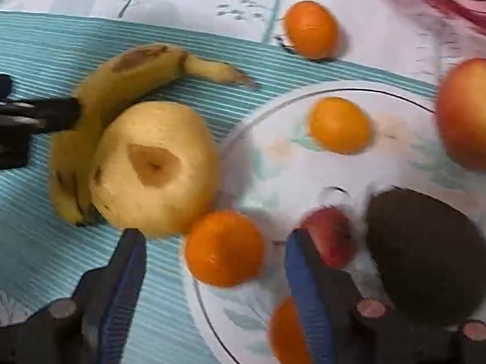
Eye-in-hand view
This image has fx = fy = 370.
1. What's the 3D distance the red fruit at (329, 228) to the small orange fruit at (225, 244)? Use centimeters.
5.1 cm.
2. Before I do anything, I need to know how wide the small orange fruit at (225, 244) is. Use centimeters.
3.9 cm.
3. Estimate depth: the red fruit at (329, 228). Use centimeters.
16.9 cm.
